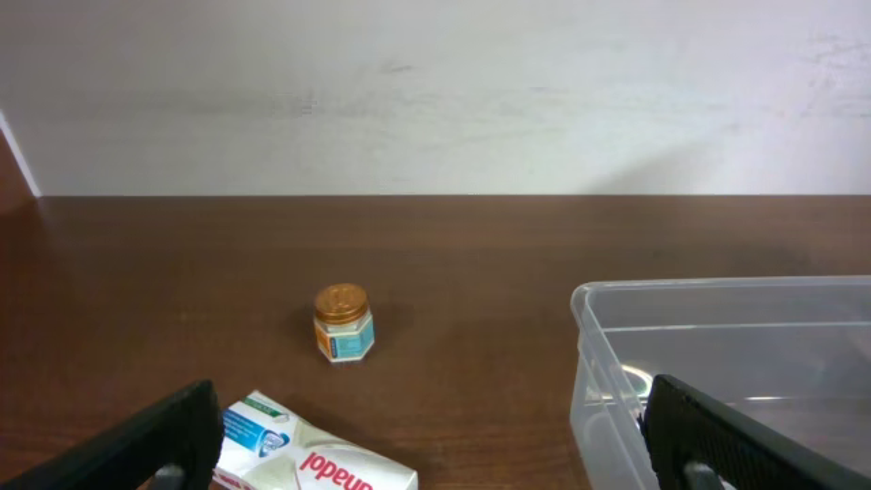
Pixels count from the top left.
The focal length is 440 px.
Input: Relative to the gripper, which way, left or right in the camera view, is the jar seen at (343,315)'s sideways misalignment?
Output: left
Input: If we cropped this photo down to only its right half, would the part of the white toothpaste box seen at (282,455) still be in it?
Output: no
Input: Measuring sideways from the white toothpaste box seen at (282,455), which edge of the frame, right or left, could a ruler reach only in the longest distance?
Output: right
